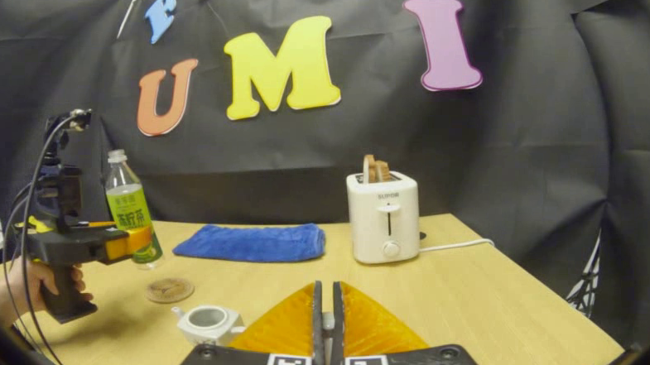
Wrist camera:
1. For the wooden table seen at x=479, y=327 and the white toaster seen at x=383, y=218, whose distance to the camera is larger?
The more distant is the white toaster.
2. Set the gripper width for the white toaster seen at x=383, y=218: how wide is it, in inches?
It measures about 4.9in.
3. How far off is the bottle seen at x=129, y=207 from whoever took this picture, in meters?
Looks like 0.262m.
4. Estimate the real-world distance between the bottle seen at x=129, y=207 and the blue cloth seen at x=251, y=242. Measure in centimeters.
About 34.1cm apart.
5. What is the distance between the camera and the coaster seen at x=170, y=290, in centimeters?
Estimated at 34.4cm.
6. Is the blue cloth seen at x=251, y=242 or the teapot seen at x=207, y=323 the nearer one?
Closer: the teapot
